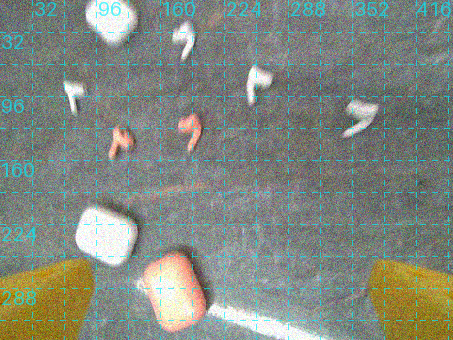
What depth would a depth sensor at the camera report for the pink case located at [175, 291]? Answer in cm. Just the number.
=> 22.6
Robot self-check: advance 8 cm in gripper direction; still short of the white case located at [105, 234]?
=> yes
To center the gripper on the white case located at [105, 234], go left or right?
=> left
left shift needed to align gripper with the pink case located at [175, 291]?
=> yes
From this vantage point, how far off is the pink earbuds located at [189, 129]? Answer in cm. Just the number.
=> 25.6
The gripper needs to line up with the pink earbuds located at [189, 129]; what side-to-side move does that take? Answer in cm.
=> left: 3.7
